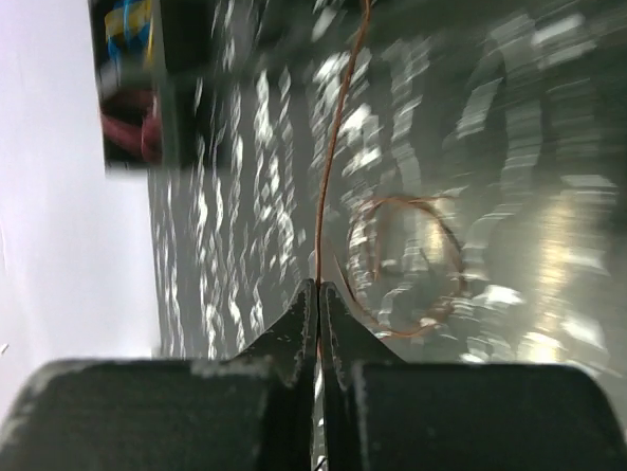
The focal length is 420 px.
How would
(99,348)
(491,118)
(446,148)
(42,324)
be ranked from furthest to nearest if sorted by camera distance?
(99,348)
(42,324)
(446,148)
(491,118)

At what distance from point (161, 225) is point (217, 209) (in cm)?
23.1

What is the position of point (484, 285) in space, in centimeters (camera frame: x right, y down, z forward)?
(9.6, 2.8, 22.8)

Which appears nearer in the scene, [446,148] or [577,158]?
[577,158]

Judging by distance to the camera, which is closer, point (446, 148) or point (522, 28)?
point (522, 28)

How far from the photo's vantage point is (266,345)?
0.087 meters

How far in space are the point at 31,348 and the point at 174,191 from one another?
15.60 inches

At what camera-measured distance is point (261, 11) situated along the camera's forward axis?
37.1 centimetres

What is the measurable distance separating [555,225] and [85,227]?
0.747 metres

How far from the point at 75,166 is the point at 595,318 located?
76.3 centimetres

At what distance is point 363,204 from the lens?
299 millimetres

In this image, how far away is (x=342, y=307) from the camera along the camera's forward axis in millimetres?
115

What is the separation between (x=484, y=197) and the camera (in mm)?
222

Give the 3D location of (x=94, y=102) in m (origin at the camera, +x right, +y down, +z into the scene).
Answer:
(-0.373, -0.227, 0.709)

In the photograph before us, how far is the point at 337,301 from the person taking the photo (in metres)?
0.116

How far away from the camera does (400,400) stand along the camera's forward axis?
0.122ft

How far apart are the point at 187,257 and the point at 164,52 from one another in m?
0.308

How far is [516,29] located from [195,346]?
58.4 cm

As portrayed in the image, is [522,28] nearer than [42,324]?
Yes

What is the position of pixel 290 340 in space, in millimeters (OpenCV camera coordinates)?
(-5, 23, 91)

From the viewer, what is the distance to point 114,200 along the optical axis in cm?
75.5

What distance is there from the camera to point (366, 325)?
0.319 ft

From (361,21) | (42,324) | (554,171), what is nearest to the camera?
(554,171)
